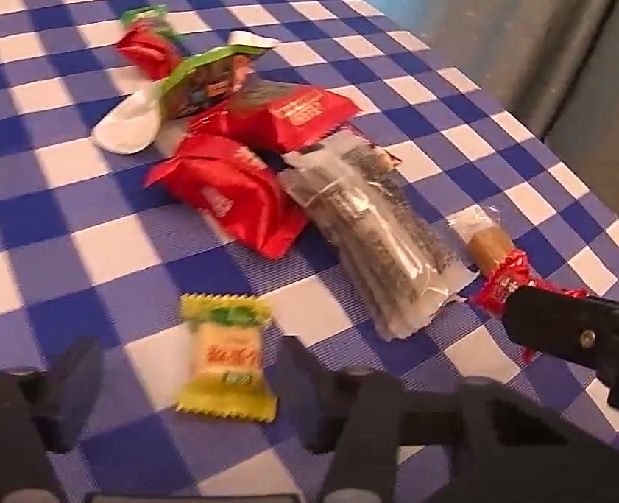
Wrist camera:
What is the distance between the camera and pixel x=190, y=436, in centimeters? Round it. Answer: 17 cm
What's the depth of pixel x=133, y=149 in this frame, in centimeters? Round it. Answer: 24 cm
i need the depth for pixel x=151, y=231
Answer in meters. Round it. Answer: 0.22 m
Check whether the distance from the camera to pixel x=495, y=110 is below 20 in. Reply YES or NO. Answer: YES
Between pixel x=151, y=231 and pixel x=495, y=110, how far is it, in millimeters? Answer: 266 mm
